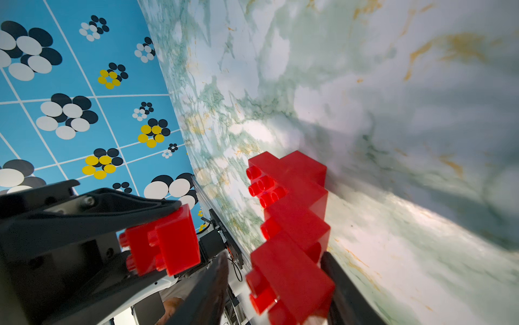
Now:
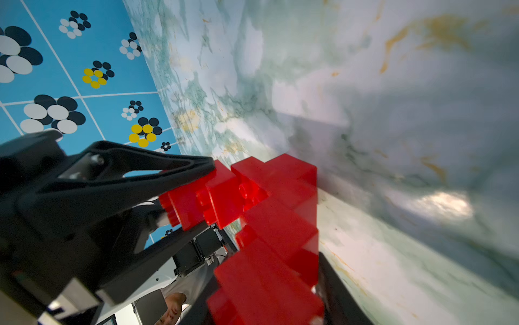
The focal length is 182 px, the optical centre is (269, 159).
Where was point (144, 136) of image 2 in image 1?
[153, 137]
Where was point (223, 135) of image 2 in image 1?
[238, 137]
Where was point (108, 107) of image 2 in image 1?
[120, 107]
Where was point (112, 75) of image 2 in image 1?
[126, 76]
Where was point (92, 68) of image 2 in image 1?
[108, 70]
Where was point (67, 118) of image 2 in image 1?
[81, 116]
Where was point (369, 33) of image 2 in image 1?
[395, 45]
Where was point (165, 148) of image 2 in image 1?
[172, 149]
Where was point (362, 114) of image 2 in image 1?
[385, 116]
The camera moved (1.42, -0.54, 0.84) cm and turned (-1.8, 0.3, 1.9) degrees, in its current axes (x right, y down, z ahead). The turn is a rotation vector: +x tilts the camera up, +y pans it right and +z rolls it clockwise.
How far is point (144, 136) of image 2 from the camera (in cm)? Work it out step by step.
Same point in image 1: (153, 137)
Lens distortion: small
With the camera's turn undone = (153, 137) rotated by (1.8, -0.3, -1.9) degrees = (150, 135)
Parallax in x = 150 − 144 = 6 px, too small to triangulate
Depth ≈ 58.3 cm
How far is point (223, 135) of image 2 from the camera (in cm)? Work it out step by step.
Same point in image 1: (238, 137)
Lens distortion: small
With the camera's turn undone = (238, 137) rotated by (1.8, -0.3, -1.9) degrees = (236, 132)
Parallax in x = 236 − 223 = 13 px
Pixels from centre = 236 − 269 = -33 px
Depth = (focal length × move right − pixels from centre × move ahead) / parallax = (182 × 1.42 − (-33) × 0.84) / 13 = (258.44 − (-27.72)) / 13 = 286.16 / 13 = 22.0 cm
